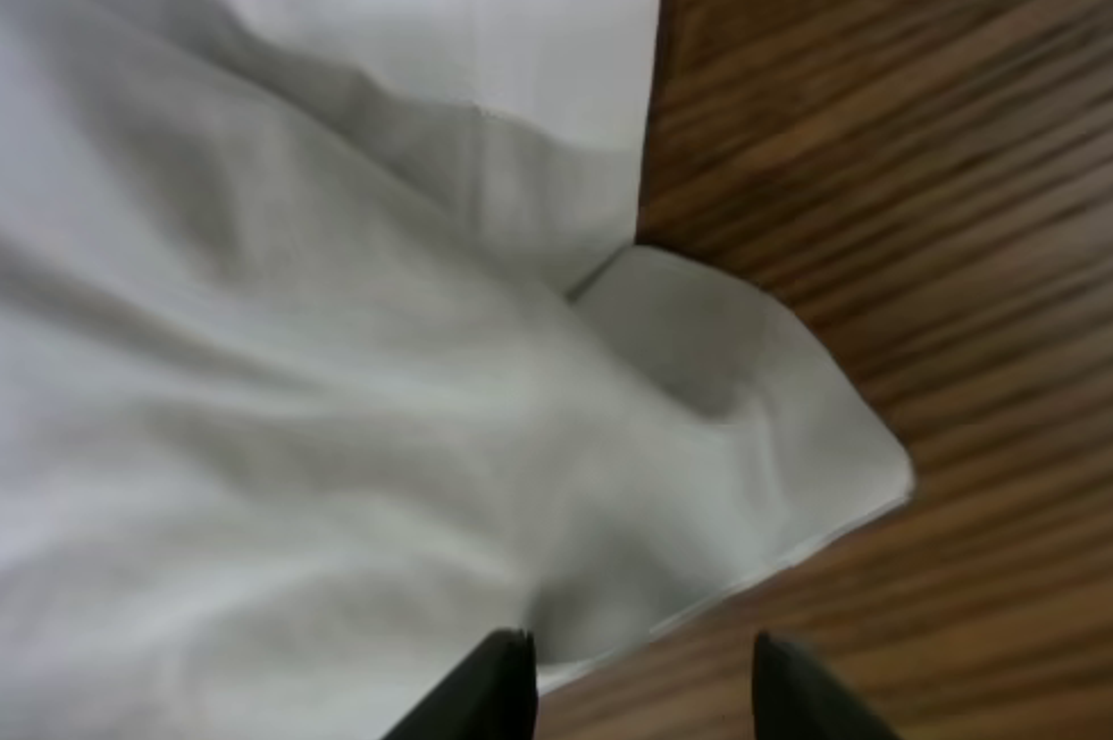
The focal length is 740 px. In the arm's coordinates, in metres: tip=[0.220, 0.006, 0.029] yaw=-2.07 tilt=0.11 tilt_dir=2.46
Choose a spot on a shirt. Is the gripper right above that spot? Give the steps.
Shirt: pixel (198, 398)
Spot straight below the gripper: (648, 471)
Offset right in the image ≈ -0.079 m
Offset up in the image ≈ 0.013 m
Image right, in the arm's axes = (cos(yaw), sin(yaw)) = (cos(-2.07), sin(-2.07)) = (-0.479, -0.878)
Image up, in the arm's axes = (-sin(yaw), cos(yaw)) = (0.878, -0.479)
Move = offset right * image right + offset up * image up = -0.079 * (-0.479, -0.878) + 0.013 * (0.878, -0.479) = (0.049, 0.063) m
Goal = tip + move = (0.220, 0.006) + (0.049, 0.063) = (0.269, 0.069) m
Length of the move = sqrt(0.049^2 + 0.063^2) = 0.080 m
Lined up (within 0.02 m)? 0.080 >= 0.02, so no
